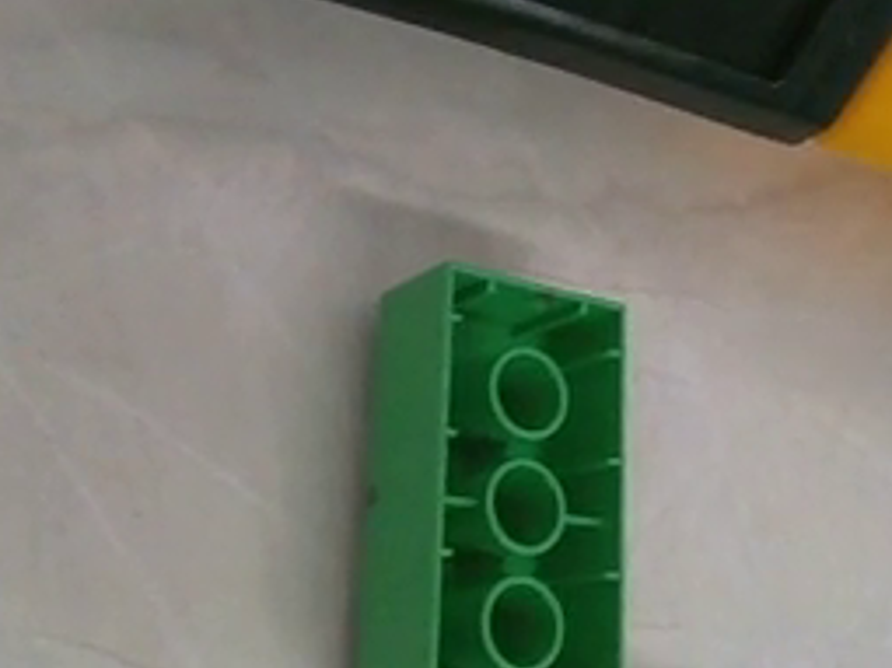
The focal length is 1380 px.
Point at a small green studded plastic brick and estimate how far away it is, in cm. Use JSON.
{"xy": [494, 526], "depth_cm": 18.6}
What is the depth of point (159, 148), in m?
0.201
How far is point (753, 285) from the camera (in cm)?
24.8
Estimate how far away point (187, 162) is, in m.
0.203
